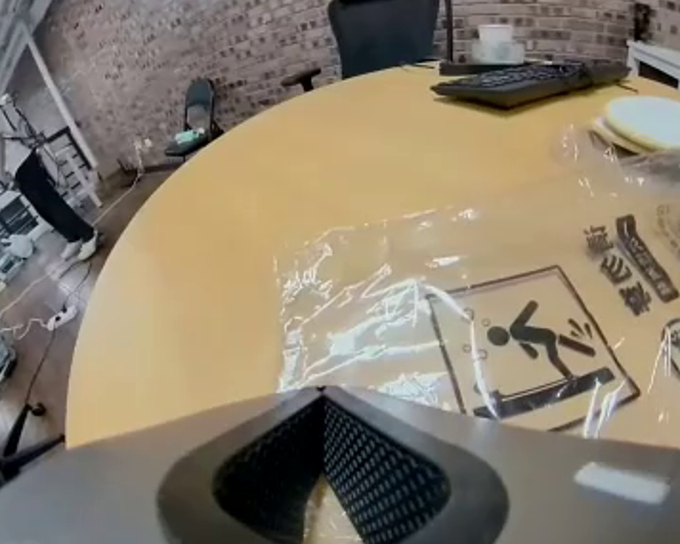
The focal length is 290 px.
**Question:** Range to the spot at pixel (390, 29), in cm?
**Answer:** around 102.1cm

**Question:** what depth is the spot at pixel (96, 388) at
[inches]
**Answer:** around 5.5in

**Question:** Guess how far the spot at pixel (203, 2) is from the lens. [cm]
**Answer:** around 136.3cm

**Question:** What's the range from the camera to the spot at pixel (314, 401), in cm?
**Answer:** around 9.9cm

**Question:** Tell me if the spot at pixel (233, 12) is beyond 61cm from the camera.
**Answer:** yes

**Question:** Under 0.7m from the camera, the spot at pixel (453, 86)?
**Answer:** yes

